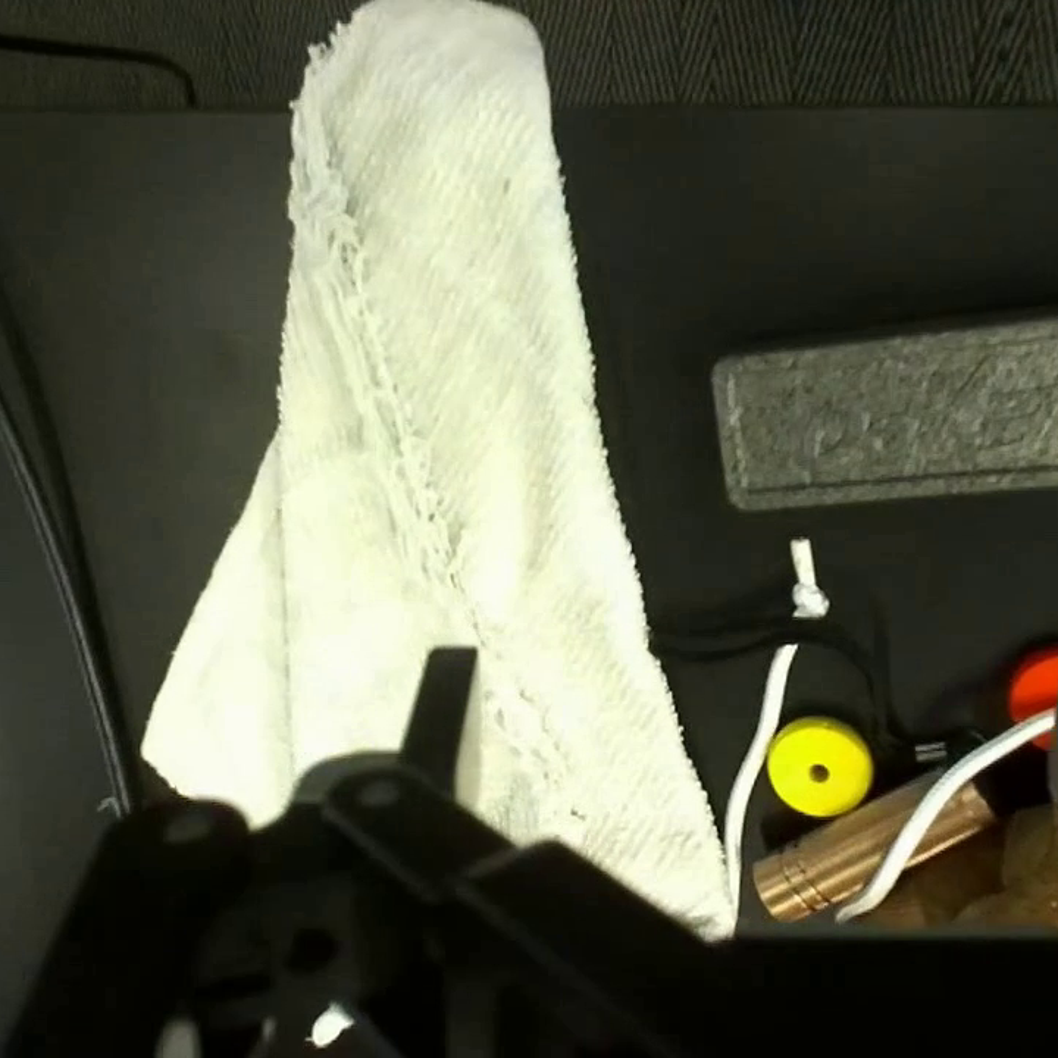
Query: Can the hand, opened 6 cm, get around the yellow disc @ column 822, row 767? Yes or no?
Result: Yes.
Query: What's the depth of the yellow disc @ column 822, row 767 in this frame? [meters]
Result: Around 0.387 m.
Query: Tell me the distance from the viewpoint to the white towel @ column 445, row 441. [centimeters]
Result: 36.9 cm, roughly.
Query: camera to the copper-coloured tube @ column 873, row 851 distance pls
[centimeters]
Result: 37.9 cm from the camera.
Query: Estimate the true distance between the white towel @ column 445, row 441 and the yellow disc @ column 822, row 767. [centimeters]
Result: They're about 17.7 cm apart.
